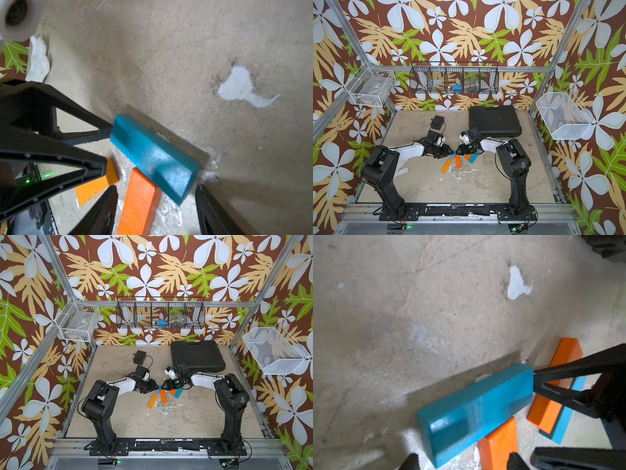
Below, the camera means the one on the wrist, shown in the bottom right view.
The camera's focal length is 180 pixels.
At what distance from the camera does the orange block at (499, 468) appear, in mm?
134 millimeters

Tell me whether the orange block at (499, 468) is left or right of the end effector.
right

Would you say the end effector should go up or down, in its camera view, to point directly at the orange block at (499, 468)?
down

